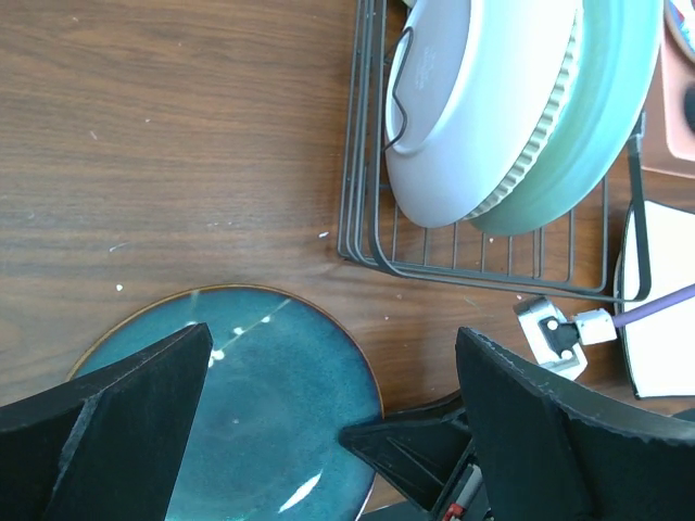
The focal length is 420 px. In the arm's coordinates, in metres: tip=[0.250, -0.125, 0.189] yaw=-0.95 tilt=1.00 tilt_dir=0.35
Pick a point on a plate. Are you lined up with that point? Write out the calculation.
Plate: at (288, 380)
Spot straight below the gripper: (249, 320)
Gap right in the image ≈ 0.031 m
Gap up in the image ≈ -0.044 m
Image right, in the arm's axes = (cos(yaw), sin(yaw)) = (cos(-0.95), sin(-0.95)) = (0.582, -0.813)
Image up, in the arm's axes = (-sin(yaw), cos(yaw)) = (0.813, 0.582)
Move = gap right * image right + gap up * image up = 0.031 * (0.582, -0.813) + (-0.044) * (0.813, 0.582) = (-0.018, -0.051) m
Target = tip + move = (0.250, -0.125) + (-0.018, -0.051) = (0.232, -0.176) m
Length of the move = sqrt((-0.018)^2 + (-0.051)^2) = 0.054 m
Lined up (within 0.02 m)? 0.054 >= 0.02, so no
